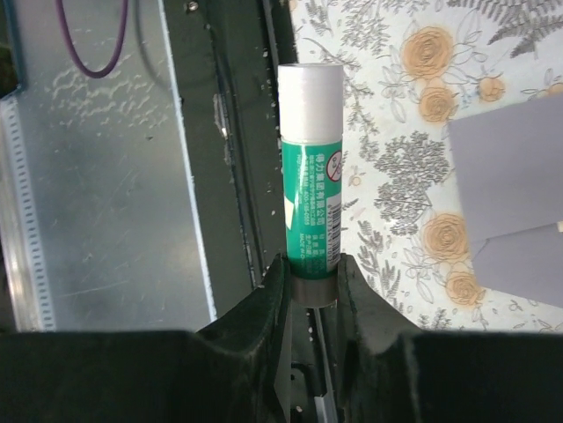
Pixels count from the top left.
(1) What distance separates the surface at (245, 370) from the surface at (342, 27)?
Solution: It's about 337 millimeters.
(2) Taking 100 millimeters as the threshold, is the surface at (347, 251) beyond it from the camera?
Solution: yes
(3) Okay, the surface at (10, 225) versus the surface at (245, 370): which one's closer to the camera?
Solution: The surface at (245, 370), I think.
(4) Range to the surface at (113, 41)?
Solution: Roughly 488 millimeters from the viewpoint.
(5) So how much further back is the surface at (244, 222) than the surface at (342, 27), then?
Solution: Something like 74 millimeters.
(6) Tell me if the surface at (471, 273) is beyond 600 millimeters from the camera.
Solution: no
